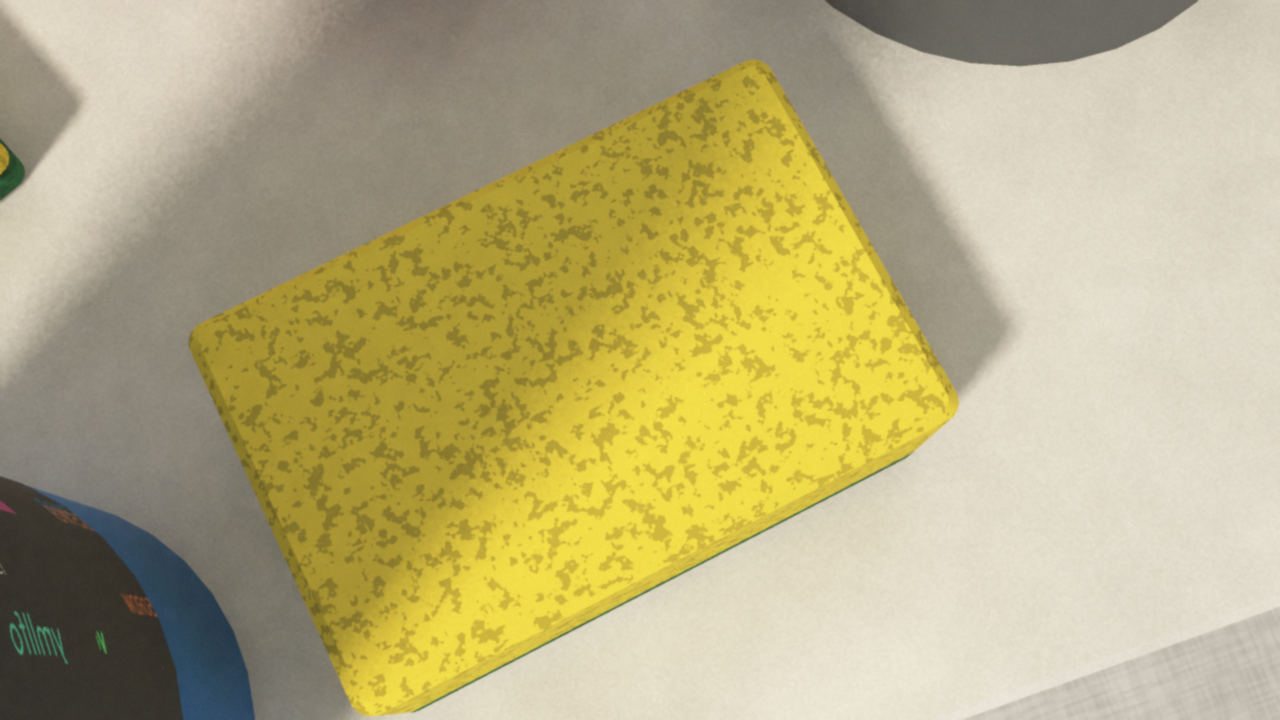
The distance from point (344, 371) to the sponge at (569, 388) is 1.4 inches.
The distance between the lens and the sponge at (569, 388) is 8.7 inches.
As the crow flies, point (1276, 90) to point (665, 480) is 5.8 inches.
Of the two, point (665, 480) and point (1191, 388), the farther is point (1191, 388).
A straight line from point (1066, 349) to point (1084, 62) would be 2.2 inches long.
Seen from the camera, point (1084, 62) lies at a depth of 10.9 inches.
